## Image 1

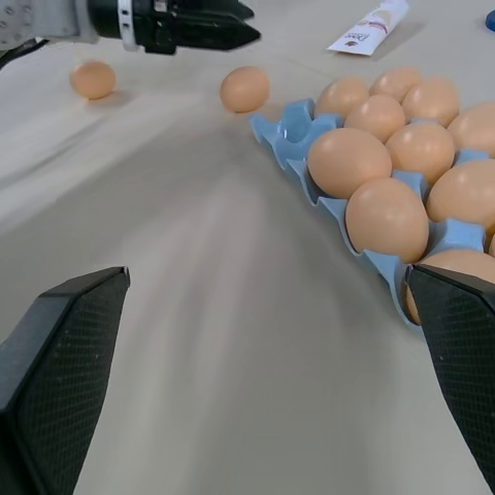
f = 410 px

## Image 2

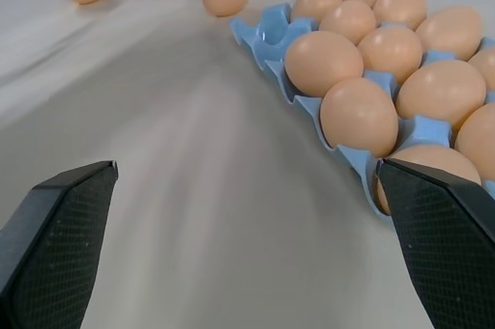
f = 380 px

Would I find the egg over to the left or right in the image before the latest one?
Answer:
right
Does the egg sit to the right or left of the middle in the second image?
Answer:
right
